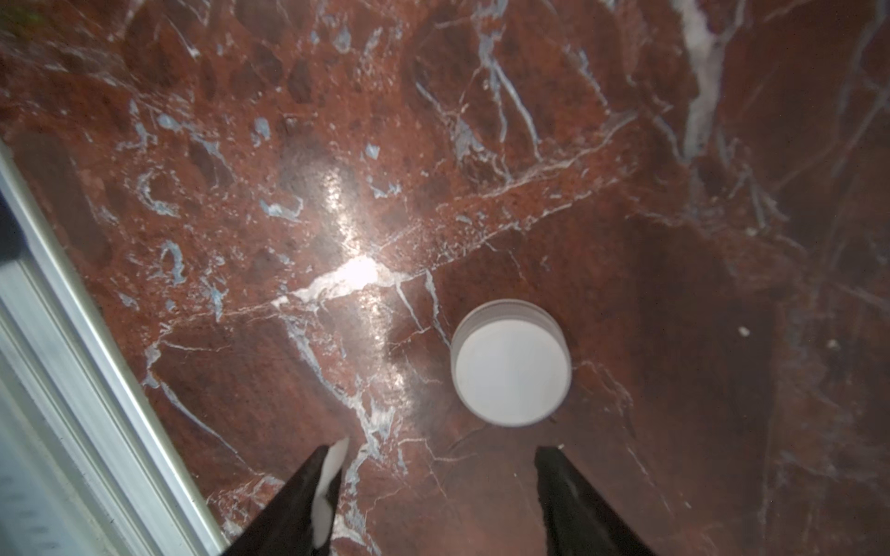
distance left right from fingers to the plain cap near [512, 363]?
Should be 2.5 cm right.
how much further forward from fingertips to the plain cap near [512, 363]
Around 2.0 cm forward.
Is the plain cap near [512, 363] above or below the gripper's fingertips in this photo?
In the photo, the plain cap near [512, 363] is above the gripper's fingertips.
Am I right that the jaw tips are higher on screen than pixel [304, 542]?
Yes.
